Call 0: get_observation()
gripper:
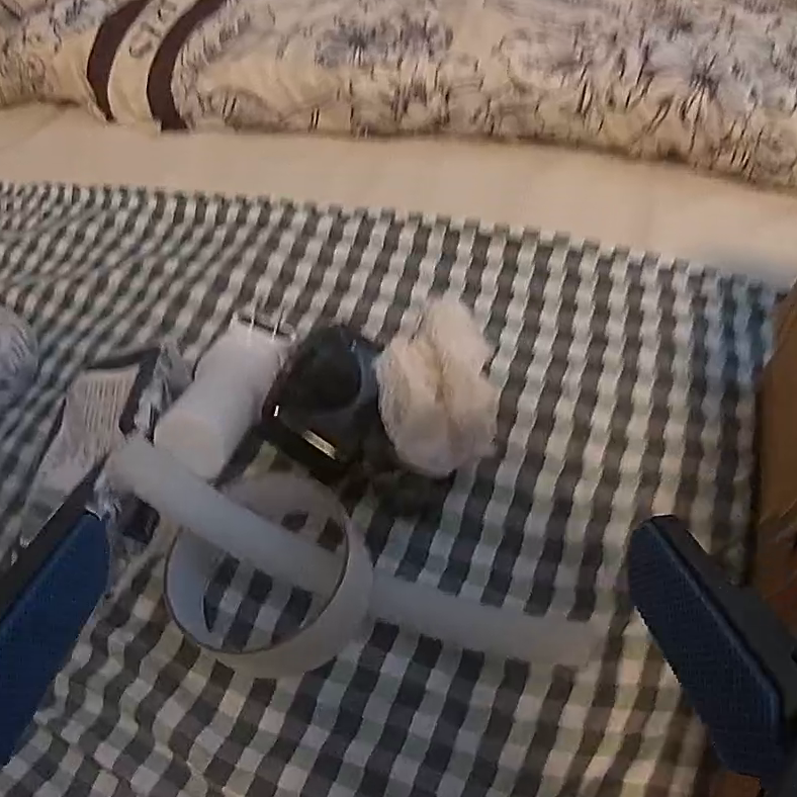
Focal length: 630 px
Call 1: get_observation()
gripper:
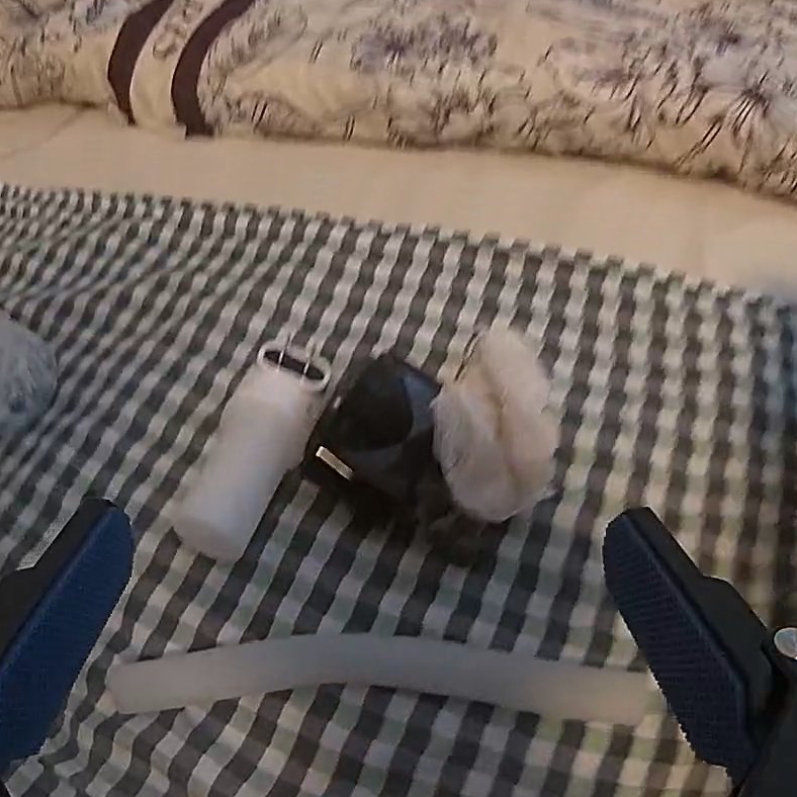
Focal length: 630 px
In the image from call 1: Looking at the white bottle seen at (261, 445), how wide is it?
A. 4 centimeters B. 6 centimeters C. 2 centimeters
A

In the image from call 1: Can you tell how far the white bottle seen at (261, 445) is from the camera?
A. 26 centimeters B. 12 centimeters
A

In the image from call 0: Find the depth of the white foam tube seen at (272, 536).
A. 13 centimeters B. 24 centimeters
B

